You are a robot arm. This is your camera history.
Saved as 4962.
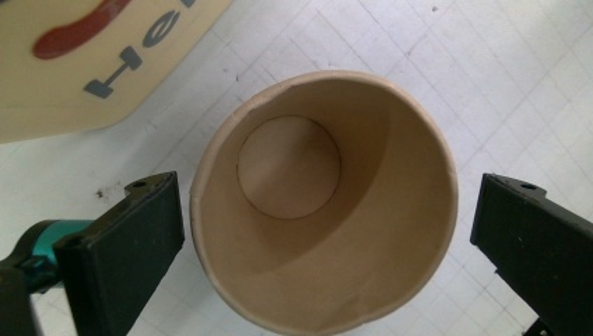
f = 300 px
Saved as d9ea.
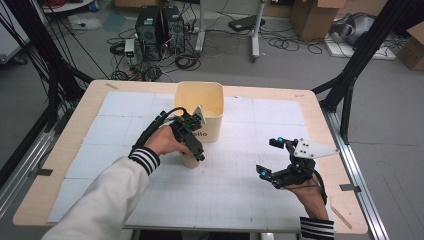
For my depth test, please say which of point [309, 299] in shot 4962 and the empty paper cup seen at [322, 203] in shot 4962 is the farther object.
The empty paper cup seen at [322, 203] in shot 4962

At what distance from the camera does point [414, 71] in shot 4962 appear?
16.4 centimetres

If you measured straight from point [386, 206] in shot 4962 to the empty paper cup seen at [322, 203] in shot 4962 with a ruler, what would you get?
5.2 centimetres

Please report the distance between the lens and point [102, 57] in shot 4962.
7.8 centimetres

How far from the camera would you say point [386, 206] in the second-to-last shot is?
11.6 centimetres

